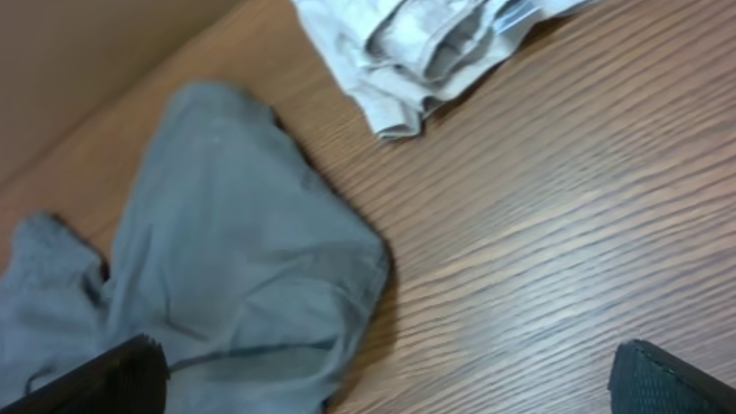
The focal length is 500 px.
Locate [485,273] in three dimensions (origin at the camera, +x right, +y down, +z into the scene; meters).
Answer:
(0.086, 0.048, 0.366)

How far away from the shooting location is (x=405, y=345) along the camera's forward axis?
384 mm

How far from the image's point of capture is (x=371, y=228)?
1.346ft

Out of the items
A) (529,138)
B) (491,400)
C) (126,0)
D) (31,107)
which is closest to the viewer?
(491,400)

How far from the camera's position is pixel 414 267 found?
15.52 inches

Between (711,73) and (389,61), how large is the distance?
230mm

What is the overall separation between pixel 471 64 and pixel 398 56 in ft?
0.193

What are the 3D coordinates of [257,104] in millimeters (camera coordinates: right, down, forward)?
(-108, -102, 497)

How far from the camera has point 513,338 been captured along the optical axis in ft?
1.136

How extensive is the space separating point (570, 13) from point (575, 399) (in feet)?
0.917

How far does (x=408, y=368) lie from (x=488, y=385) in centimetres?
6.1

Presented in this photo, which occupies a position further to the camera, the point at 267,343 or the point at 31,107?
the point at 31,107

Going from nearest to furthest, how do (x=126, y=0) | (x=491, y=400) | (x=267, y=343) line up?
(x=491, y=400) < (x=267, y=343) < (x=126, y=0)

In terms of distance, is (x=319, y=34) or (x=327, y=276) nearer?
(x=327, y=276)

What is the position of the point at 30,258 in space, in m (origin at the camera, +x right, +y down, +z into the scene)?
(-0.414, 0.062, 0.633)

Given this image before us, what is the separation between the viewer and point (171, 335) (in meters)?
0.453

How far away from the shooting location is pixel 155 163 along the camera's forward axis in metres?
0.544

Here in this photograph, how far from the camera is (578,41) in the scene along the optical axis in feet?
1.210

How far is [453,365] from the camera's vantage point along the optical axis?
36.3 centimetres

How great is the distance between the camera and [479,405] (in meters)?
0.348

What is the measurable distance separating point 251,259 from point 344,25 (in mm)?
224

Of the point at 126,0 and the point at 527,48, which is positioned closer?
the point at 527,48

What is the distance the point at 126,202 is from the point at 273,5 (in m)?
0.267
